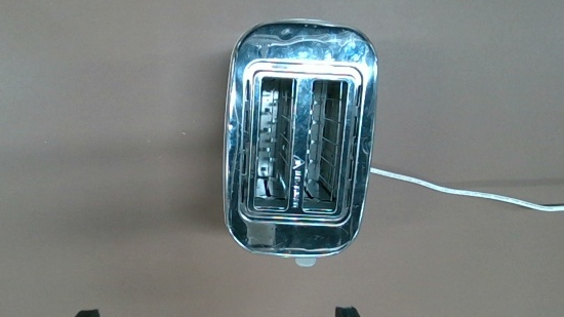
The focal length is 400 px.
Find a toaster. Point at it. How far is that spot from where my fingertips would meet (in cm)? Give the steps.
Where the fingertips would meet: at (218, 315), depth: about 16.4 cm
Toaster: at (301, 154), depth: about 41.5 cm
Forward = object depth - fingertip depth = 41.5 - 16.4 = 25.1 cm
Right of the fingertips: about 7.1 cm
Down from the fingertips: about -7.7 cm
Total distance = sqrt(forward^2 + right^2 + down^2) = sqrt(25.1^2 + 7.1^2 + (-7.7)^2) = 27.2 cm
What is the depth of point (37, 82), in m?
0.57
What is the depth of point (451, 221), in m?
0.61
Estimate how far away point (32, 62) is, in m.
0.57
